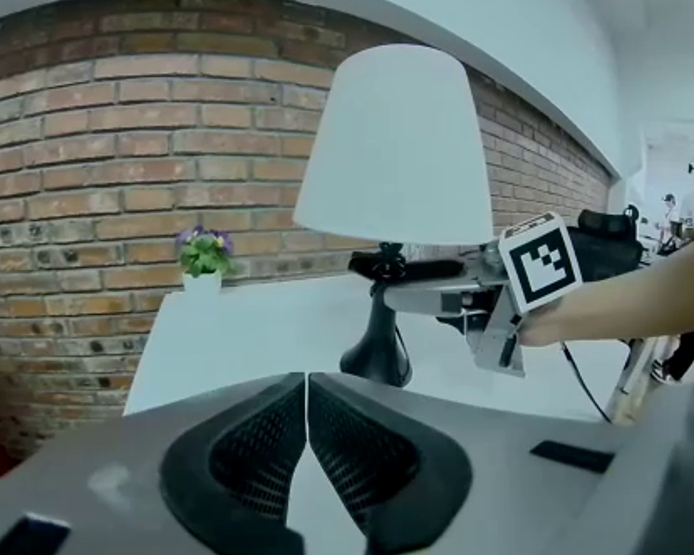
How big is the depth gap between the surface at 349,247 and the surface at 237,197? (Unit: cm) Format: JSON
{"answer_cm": 18.3}
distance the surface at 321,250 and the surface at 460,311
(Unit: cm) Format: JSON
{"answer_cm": 44.4}
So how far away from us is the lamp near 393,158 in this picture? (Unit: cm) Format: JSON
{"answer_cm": 18.7}
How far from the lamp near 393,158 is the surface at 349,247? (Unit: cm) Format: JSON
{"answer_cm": 49.9}
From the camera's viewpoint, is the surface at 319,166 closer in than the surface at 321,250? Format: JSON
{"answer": true}
